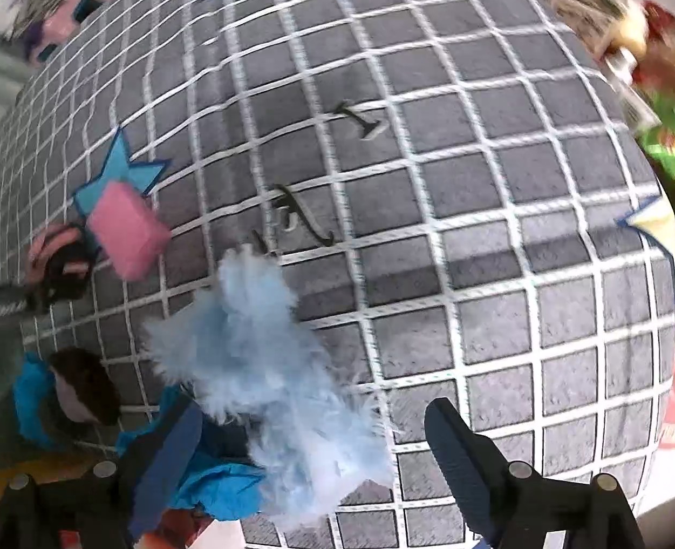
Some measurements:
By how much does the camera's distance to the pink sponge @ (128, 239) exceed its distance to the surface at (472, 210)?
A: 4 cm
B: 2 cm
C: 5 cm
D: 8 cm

A

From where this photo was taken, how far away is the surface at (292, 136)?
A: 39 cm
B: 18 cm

B

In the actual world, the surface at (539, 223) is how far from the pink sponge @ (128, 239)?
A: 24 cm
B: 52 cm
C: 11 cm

A

